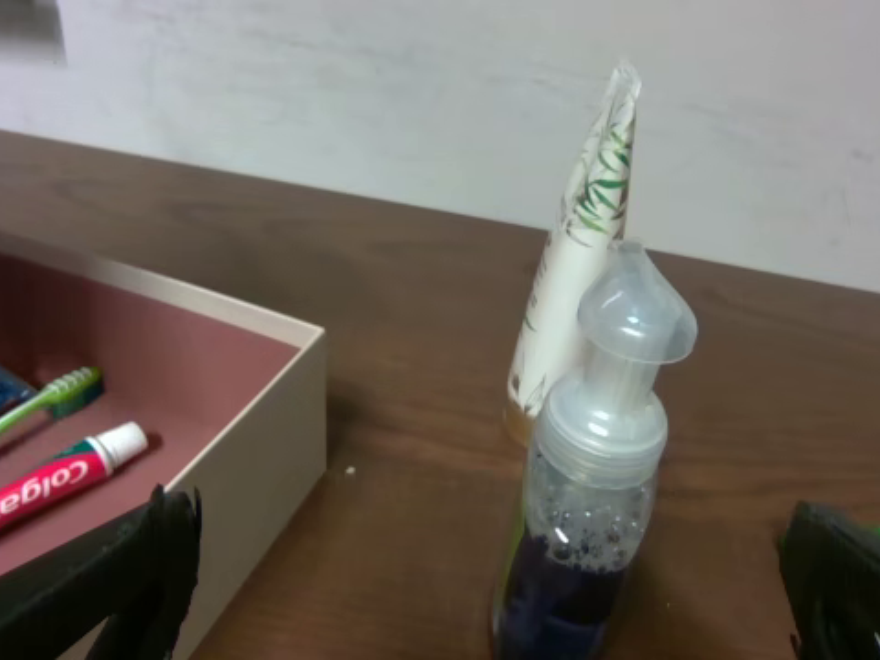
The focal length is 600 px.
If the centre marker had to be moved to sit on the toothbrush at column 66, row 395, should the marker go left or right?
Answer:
left
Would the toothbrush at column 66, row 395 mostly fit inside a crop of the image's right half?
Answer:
no
